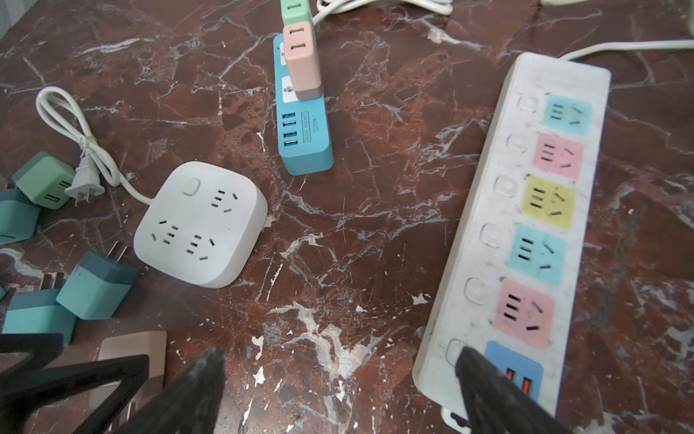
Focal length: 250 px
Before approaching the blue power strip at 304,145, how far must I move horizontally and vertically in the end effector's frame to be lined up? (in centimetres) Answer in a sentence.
Aligning the claw with the blue power strip at 304,145 in the gripper's frame takes 2.8 cm to the left and 4.1 cm up.
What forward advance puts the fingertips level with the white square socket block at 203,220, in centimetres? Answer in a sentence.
Along the tool axis, the white square socket block at 203,220 sits beyond the tool tip by 13.2 cm.
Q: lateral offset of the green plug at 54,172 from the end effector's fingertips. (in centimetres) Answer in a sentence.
The arm's lateral step to align the jaws with the green plug at 54,172 is 29.8 cm to the left.
